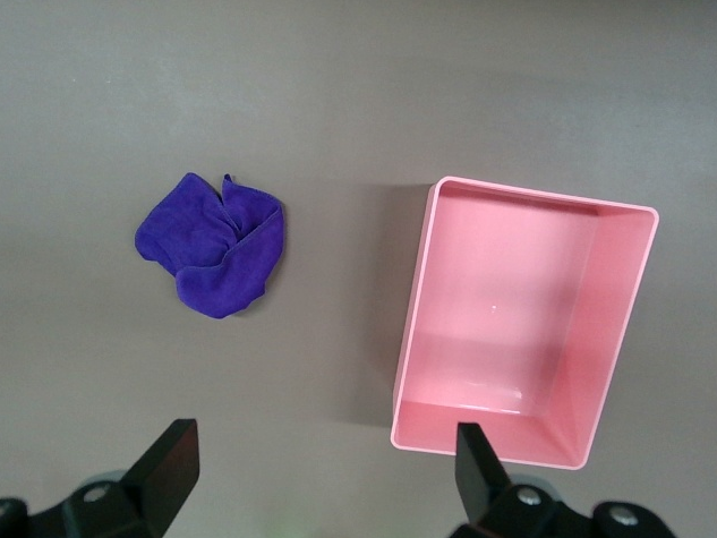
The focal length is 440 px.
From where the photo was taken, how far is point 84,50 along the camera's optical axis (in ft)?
1.71

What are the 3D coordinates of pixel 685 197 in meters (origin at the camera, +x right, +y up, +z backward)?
(0.422, 0.092, -0.558)

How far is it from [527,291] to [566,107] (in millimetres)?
236

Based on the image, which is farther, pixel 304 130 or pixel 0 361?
pixel 0 361

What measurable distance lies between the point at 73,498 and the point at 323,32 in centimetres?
53.3

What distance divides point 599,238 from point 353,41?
393 mm

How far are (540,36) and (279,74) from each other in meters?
0.32

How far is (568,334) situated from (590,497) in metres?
0.27

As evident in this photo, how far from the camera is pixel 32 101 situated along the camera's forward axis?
53.3cm

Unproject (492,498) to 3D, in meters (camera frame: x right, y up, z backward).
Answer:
(0.034, -0.059, -0.111)

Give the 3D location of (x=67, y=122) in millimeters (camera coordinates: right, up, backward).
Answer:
(-359, 180, -538)

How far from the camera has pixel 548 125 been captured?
0.54m

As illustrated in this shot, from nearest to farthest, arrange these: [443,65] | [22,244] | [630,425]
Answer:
[443,65], [22,244], [630,425]

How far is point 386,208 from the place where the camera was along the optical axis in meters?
0.56

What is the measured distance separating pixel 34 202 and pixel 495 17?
61.6 centimetres

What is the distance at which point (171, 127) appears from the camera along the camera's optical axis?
1.772 feet

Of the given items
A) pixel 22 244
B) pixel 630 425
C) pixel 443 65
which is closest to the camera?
pixel 443 65

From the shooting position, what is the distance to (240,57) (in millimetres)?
523

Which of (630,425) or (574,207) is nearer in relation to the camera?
(574,207)

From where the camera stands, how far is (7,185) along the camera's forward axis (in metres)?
0.56

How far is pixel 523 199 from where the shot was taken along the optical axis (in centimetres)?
55.6

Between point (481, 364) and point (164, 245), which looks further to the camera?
point (481, 364)

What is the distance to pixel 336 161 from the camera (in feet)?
1.80
